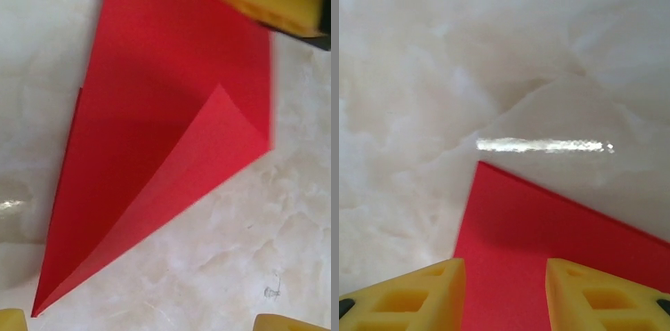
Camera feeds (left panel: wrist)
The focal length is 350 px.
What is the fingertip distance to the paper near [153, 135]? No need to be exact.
9cm

